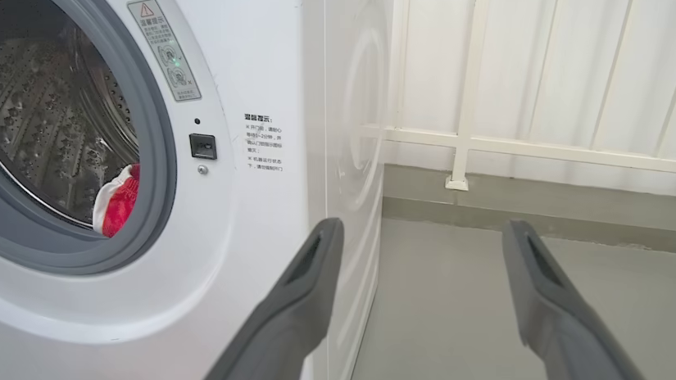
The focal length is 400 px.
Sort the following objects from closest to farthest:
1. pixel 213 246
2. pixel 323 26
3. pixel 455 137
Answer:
pixel 323 26 < pixel 213 246 < pixel 455 137

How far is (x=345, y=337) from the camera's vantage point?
0.60 m

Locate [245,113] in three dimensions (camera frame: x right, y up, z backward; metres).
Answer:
(-0.070, 0.059, -0.320)

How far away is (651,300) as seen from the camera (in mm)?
833

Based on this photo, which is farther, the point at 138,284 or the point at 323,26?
the point at 138,284

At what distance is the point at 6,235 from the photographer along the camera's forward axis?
486 millimetres

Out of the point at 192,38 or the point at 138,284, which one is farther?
the point at 138,284

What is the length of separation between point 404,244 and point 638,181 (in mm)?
838

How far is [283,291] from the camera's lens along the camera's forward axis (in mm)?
82

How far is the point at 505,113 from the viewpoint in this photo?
3.667 feet

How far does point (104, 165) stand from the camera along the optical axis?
733mm

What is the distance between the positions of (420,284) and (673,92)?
925mm

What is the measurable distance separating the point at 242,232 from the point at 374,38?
0.974 feet

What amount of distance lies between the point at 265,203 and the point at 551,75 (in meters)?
1.01

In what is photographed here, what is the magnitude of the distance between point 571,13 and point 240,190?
105.5 cm

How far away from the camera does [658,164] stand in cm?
102.2

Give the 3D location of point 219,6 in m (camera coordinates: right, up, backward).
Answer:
(-0.084, 0.130, -0.291)

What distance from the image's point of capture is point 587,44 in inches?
38.86

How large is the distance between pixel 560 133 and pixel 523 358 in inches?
27.44

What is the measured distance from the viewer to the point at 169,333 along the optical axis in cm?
44.4

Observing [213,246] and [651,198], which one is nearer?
[213,246]

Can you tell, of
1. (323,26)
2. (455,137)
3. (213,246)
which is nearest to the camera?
(323,26)

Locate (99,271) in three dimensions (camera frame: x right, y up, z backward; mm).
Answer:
(-248, -85, -468)
